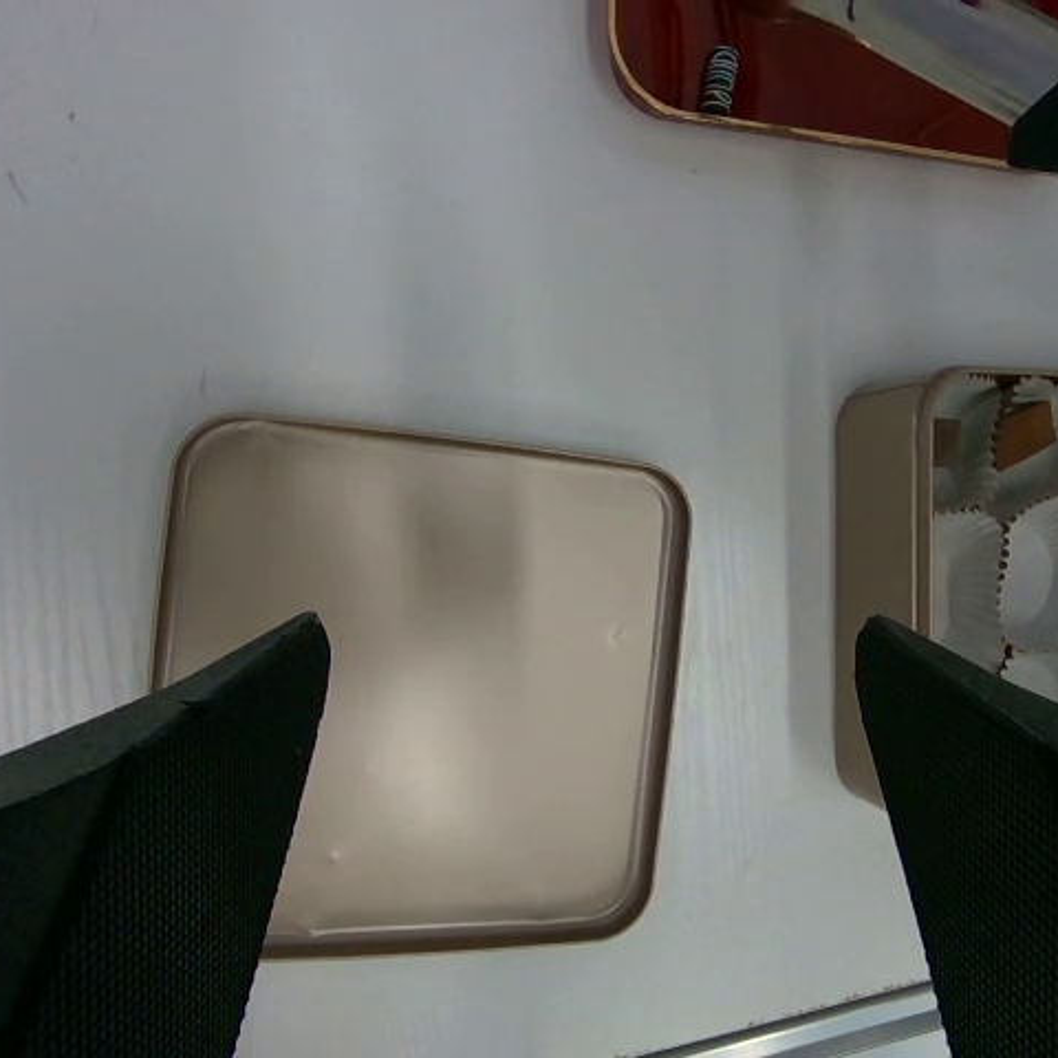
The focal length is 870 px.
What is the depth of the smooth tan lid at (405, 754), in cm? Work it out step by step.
Actual size ~ 19.0 cm
Edges: (385, 953), (437, 438)
Size in pixels = sqrt((437 - 385)**2 + (953 - 438)**2) = 518 px
Depth = focal length * actual size / size in pixels = 870 * 19.0 / 518 = 31.9 cm
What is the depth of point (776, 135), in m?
0.356
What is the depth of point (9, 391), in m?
0.273
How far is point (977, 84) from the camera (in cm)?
26.2
